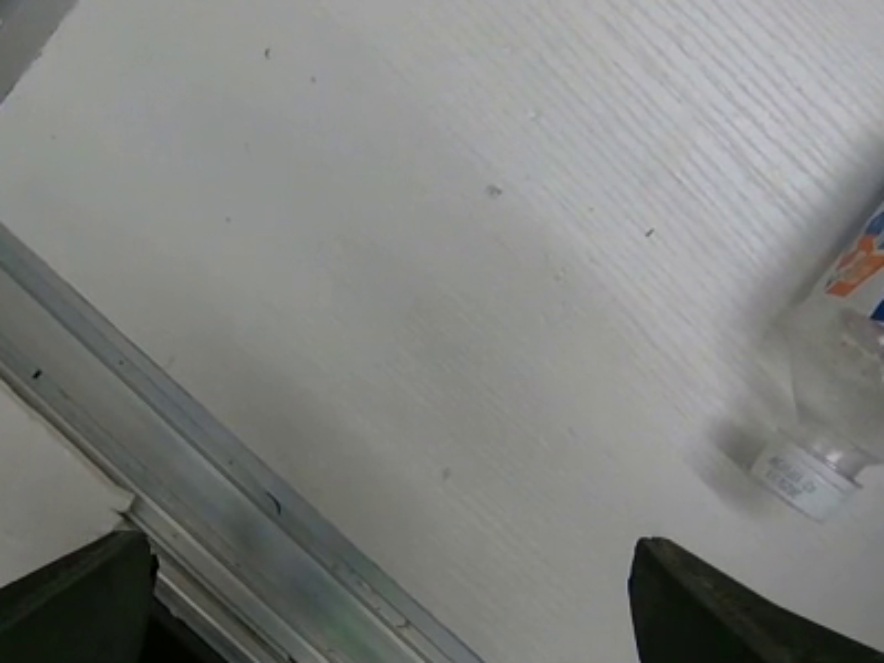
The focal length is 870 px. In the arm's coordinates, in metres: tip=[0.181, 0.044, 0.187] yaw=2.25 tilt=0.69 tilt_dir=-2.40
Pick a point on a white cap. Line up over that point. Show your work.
White cap: pixel (798, 476)
Where the gripper would land: (429, 407)
Error right in the image ≈ 0.120 m
Error up in the image ≈ -0.015 m
Image right, in the arm's axes = (cos(yaw), sin(yaw)) = (cos(2.25), sin(2.25)) = (-0.628, 0.778)
Image up, in the arm's axes = (-sin(yaw), cos(yaw)) = (-0.778, -0.628)
Move = error right × image right + error up × image up = 0.120 × (-0.628, 0.778) + (-0.015) × (-0.778, -0.628) = (-0.064, 0.103) m
Goal = tip + move = (0.181, 0.044) + (-0.064, 0.103) = (0.117, 0.147) m
Length of the move = √((-0.064)² + 0.103²) = 0.121 m
Lined up before moving (within 0.02 m)? 0.121 ≥ 0.02, so no
